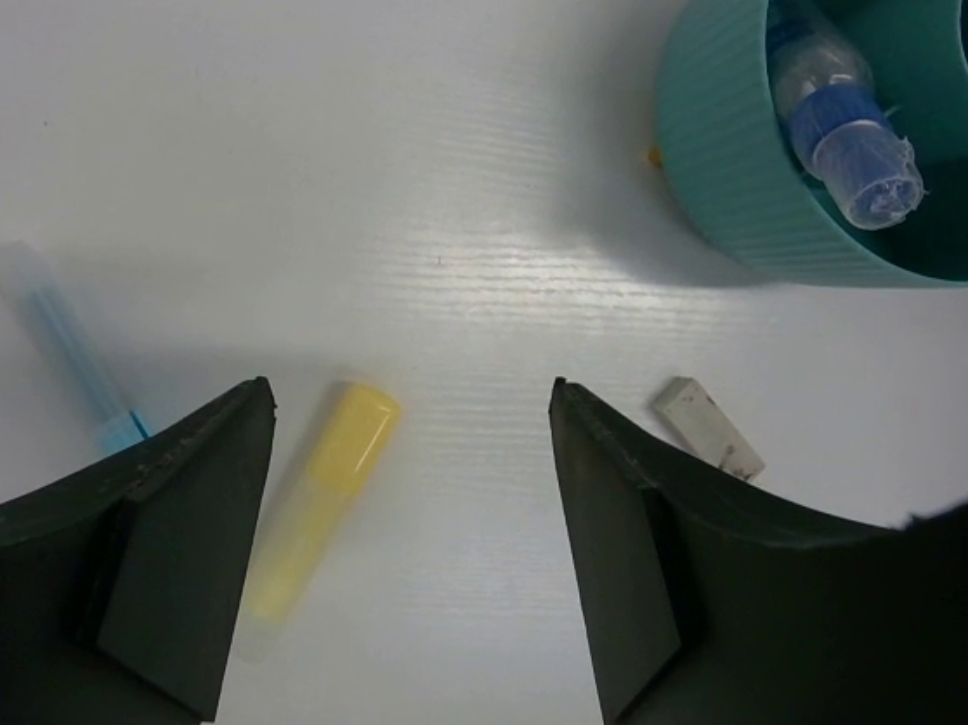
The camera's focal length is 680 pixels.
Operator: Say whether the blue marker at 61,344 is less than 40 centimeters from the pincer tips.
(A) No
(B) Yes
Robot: B
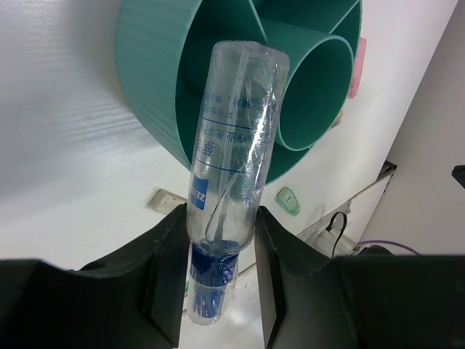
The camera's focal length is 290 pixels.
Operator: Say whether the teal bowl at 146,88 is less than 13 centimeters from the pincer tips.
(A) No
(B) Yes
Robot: B
